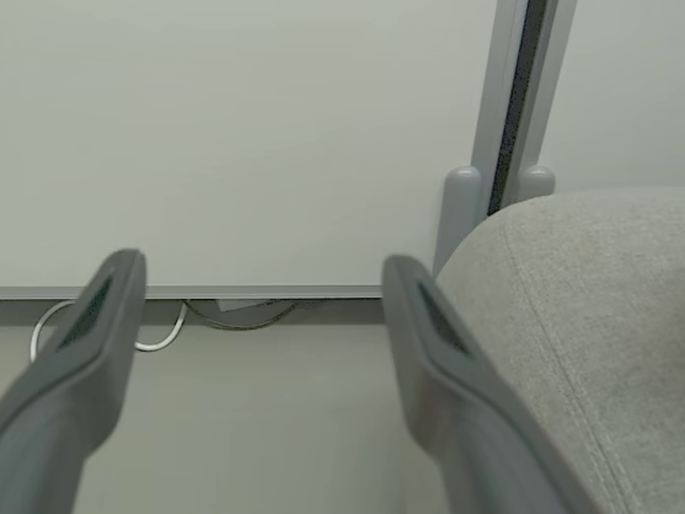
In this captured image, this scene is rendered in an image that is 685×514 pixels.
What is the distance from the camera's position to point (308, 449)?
2.120ft

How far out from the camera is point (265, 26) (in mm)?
578

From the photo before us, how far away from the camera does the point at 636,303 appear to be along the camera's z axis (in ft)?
0.987

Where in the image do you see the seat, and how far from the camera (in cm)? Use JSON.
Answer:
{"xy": [632, 394], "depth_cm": 25.9}

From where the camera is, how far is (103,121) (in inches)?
24.14

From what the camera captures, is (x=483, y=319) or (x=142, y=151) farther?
(x=142, y=151)

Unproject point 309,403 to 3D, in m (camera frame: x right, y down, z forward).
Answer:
(-0.041, 0.170, 0.700)

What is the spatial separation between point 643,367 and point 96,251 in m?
0.606

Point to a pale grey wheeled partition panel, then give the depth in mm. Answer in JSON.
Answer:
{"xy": [42, 48], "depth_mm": 567}

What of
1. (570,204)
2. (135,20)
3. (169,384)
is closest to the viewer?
(570,204)

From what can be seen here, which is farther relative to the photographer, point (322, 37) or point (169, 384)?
point (169, 384)

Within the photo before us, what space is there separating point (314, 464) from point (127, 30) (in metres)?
0.481

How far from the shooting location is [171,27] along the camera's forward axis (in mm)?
569

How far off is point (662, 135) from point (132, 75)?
56.6cm

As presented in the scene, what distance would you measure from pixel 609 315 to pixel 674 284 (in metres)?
0.038

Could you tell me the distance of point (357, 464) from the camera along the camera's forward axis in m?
0.635

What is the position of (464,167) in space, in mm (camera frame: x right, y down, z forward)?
(131, -99, 684)

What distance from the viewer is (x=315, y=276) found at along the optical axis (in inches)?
29.43

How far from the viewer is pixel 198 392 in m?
0.703
